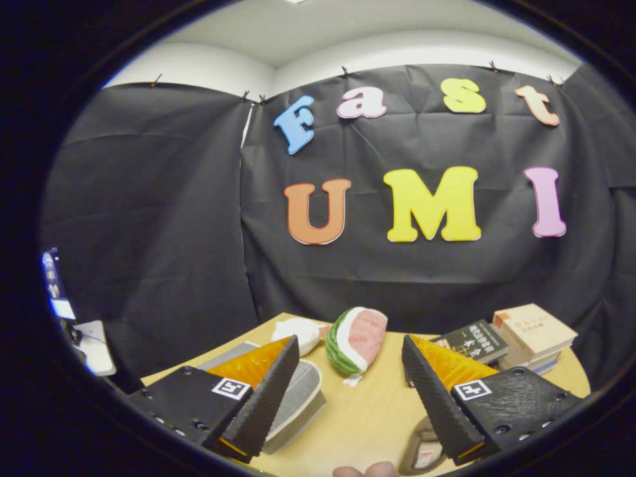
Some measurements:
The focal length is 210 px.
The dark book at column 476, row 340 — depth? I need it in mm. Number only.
364
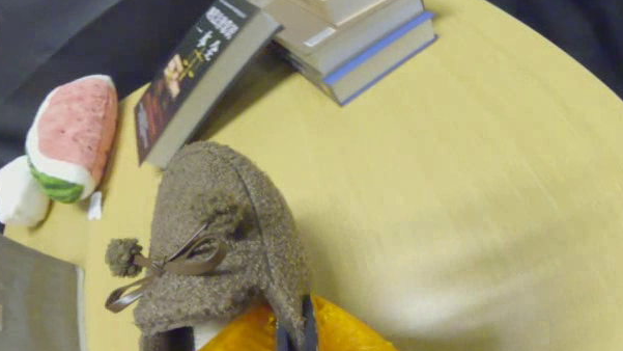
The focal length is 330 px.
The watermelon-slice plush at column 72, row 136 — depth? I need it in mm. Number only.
424
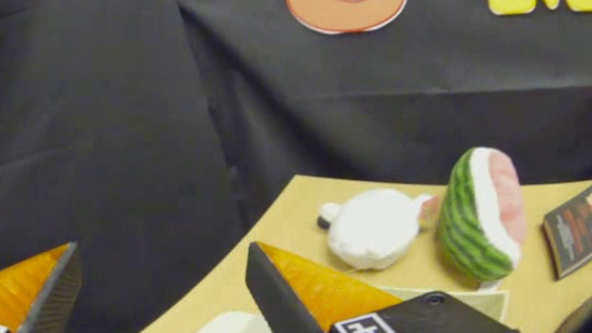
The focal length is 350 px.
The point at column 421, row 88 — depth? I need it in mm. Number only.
737
